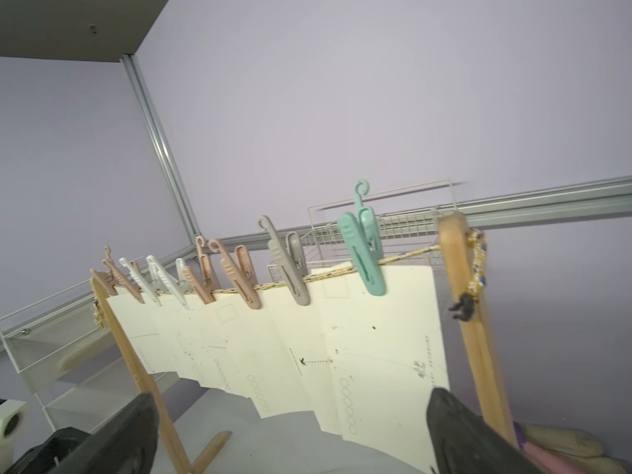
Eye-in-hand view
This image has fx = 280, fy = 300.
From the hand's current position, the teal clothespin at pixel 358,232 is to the right.
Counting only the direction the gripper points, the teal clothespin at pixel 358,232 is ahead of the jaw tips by 11 centimetres.
